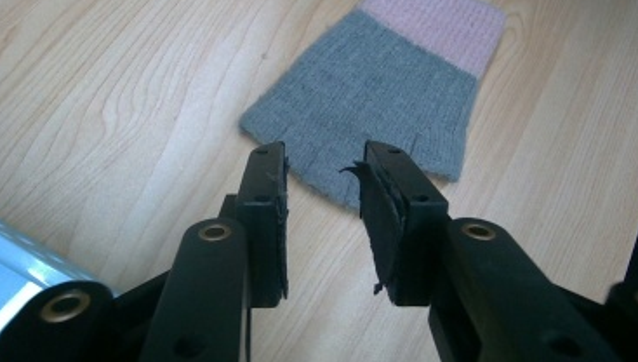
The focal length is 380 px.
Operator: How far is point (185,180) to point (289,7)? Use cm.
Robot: About 12.5 cm apart.
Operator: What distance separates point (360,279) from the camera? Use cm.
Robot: 18.8 cm.
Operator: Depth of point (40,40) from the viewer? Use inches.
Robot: Point (40,40) sits about 7.8 in away.
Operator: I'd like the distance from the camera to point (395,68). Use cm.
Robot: Approximately 22.8 cm.
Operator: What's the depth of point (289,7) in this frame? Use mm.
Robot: 231 mm, roughly.
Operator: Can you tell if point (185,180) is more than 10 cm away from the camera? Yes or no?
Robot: Yes
